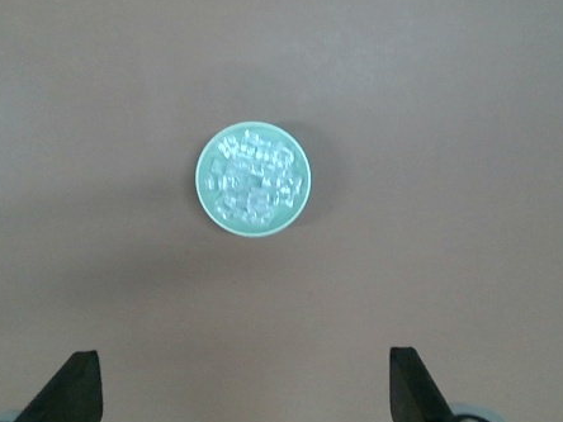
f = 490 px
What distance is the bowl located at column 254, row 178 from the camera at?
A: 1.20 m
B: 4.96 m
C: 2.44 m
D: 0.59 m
D
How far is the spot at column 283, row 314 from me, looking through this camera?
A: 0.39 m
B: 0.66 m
B
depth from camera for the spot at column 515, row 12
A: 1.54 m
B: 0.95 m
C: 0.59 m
C
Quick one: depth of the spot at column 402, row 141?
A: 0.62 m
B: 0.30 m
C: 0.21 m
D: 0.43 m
A
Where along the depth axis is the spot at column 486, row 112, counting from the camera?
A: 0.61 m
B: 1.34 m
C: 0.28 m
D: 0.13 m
A
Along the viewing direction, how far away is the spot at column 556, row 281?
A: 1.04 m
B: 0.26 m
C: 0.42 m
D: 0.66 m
D
